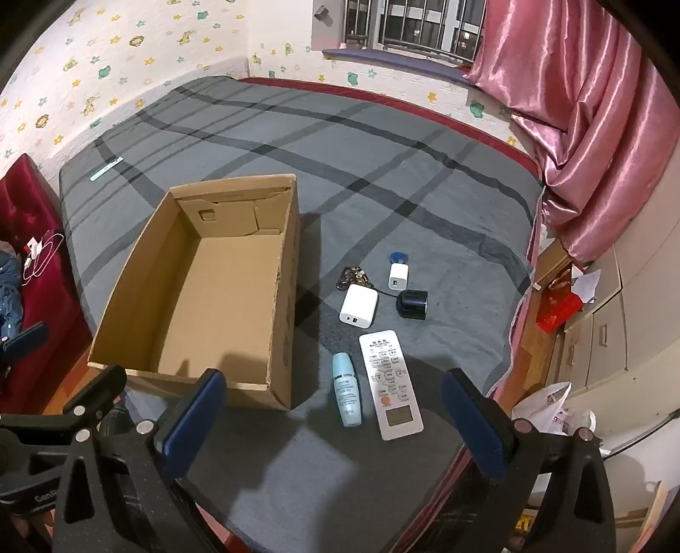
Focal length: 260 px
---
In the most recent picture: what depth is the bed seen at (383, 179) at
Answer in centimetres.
54.6 centimetres

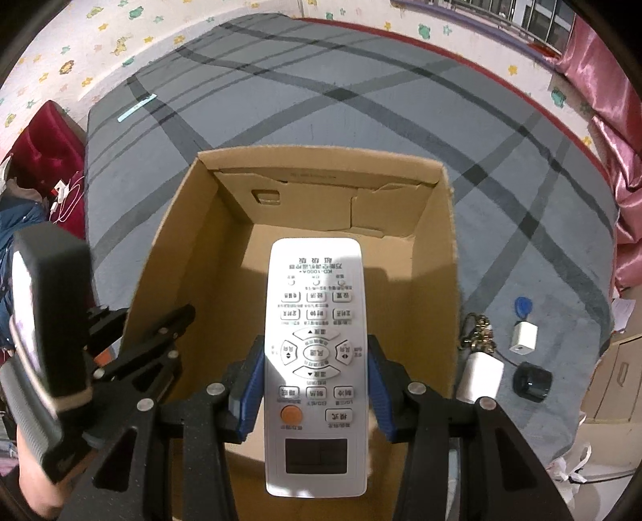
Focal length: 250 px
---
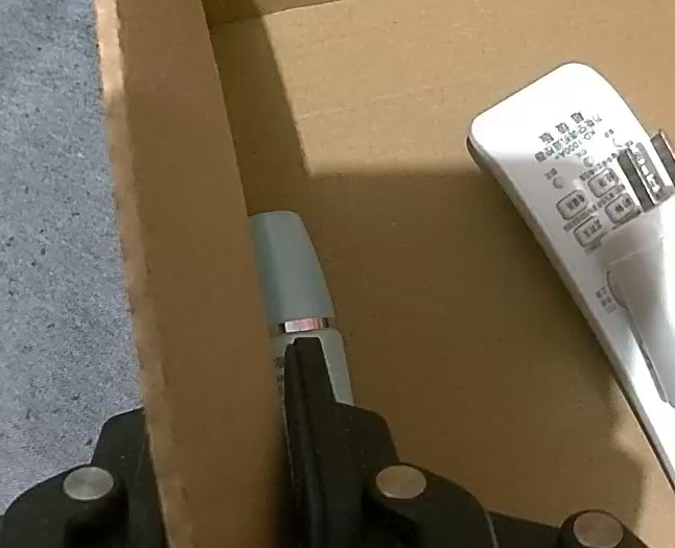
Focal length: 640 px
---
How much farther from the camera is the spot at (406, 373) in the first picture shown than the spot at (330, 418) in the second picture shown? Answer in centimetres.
19.5 centimetres

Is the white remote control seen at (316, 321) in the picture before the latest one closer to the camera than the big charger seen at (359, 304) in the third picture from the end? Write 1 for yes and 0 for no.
1

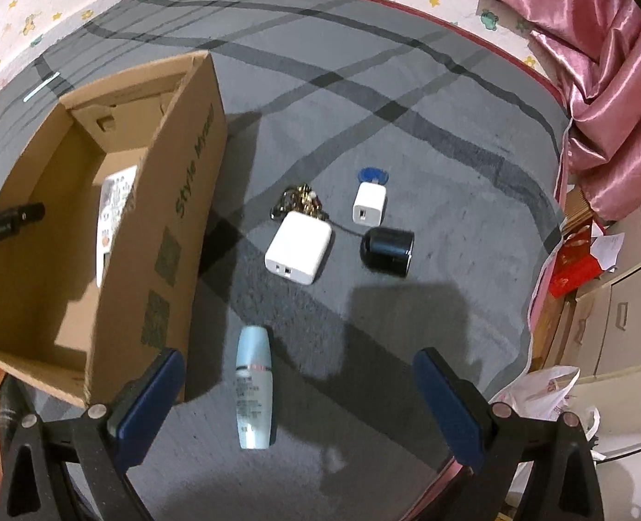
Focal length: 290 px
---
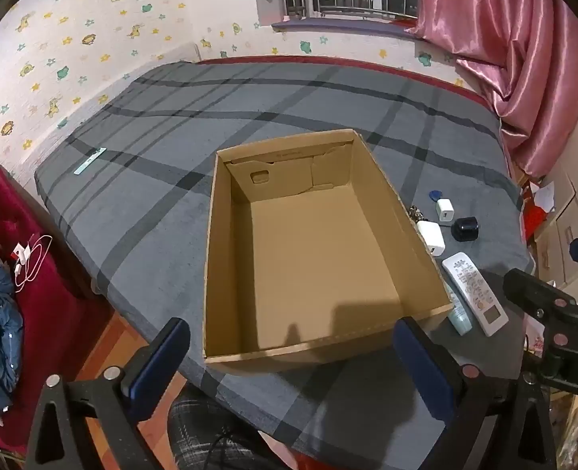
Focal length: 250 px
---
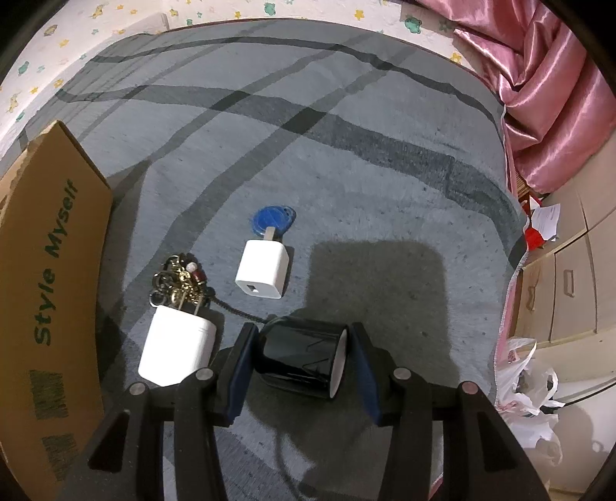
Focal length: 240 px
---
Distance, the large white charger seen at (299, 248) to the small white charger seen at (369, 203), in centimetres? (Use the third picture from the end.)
7.8 centimetres

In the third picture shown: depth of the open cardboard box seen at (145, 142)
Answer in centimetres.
8.4 centimetres

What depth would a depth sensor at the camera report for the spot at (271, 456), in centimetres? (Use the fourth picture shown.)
16.5 centimetres

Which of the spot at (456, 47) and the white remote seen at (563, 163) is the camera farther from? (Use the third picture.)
the spot at (456, 47)

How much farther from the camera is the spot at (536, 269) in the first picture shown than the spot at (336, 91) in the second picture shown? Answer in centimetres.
66.9 centimetres

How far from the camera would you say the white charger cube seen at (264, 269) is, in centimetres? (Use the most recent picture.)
14.2 centimetres

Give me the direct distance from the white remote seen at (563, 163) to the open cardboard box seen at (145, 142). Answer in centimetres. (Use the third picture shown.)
12.4 centimetres

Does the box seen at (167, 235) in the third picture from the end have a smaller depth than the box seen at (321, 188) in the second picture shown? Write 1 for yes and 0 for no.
1

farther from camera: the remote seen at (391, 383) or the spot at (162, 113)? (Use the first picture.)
the spot at (162, 113)

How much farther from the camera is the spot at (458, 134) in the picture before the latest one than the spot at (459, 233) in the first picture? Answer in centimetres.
8.2 centimetres

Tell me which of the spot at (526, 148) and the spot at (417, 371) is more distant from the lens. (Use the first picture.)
the spot at (526, 148)

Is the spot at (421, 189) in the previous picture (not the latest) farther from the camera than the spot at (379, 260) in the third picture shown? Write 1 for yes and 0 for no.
1

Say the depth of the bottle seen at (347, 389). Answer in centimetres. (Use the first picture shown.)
27.6 centimetres

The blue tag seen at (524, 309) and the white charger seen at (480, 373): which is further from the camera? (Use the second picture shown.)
the blue tag

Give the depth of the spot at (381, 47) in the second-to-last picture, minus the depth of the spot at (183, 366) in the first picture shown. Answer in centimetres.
67.7 centimetres

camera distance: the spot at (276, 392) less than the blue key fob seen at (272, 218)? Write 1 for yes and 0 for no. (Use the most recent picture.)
1

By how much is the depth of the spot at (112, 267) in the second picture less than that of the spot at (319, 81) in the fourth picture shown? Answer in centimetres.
8.6 centimetres

